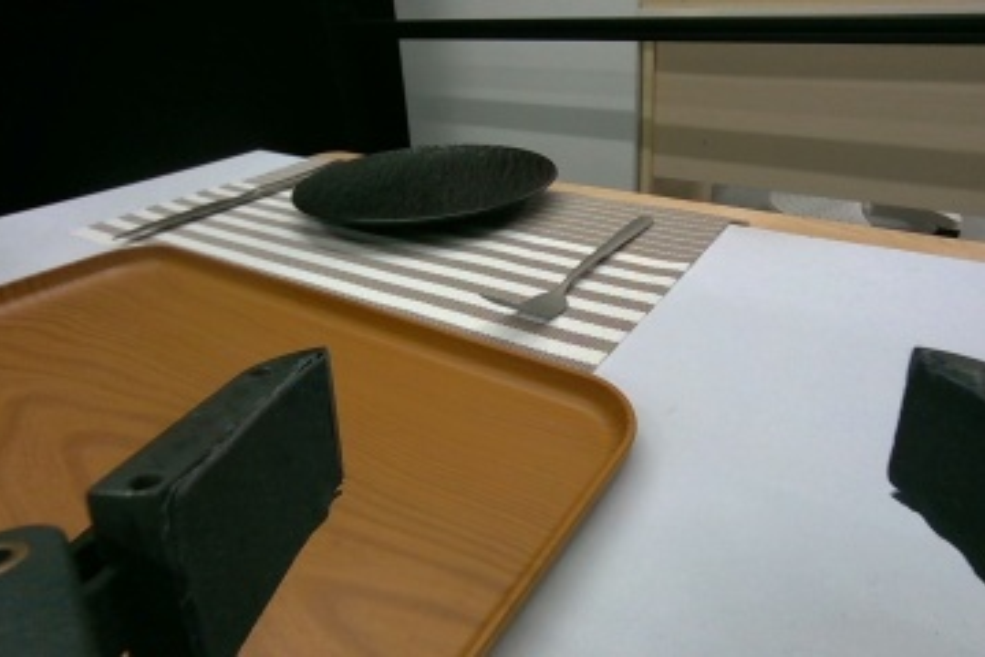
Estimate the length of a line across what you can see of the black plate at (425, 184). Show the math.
Actual span: about 20.5 cm
Opposite edges: (293, 195), (557, 173)
Span in the image = sqrt((557 - 293)^2 + (195 - 173)^2) = 265 px
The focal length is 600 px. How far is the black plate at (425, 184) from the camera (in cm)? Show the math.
Distance from the camera = focal length * actual span / span in the image = 600 * 20.5 / 265 = 46.4 cm
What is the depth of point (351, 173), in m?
0.513
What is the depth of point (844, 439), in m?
0.229
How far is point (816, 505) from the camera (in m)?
0.201
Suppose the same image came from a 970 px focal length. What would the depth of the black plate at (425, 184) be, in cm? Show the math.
Distance from the camera = focal length * actual span / span in the image = 970 * 20.5 / 265 = 75.0 cm
